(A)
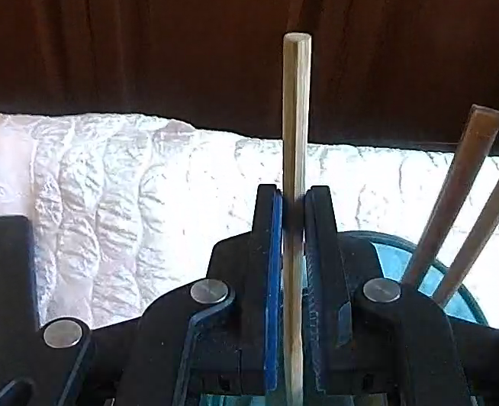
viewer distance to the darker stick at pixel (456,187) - 14.9 cm
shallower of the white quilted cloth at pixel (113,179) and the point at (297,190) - The point at (297,190)
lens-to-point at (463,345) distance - 7.4 cm
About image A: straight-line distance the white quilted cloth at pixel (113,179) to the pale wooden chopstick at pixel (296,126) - 19.7 cm
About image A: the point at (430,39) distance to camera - 68.0 cm
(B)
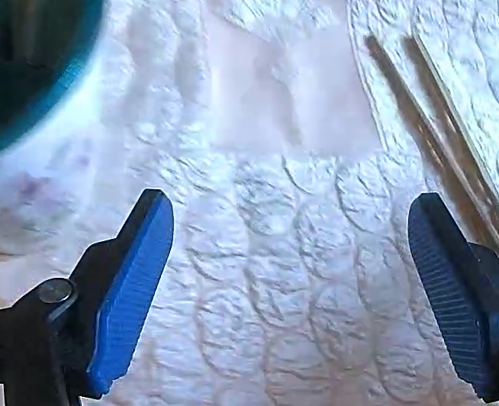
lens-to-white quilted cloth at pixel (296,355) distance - 21.6 cm
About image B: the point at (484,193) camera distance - 26.3 cm
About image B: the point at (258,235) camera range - 23.5 cm
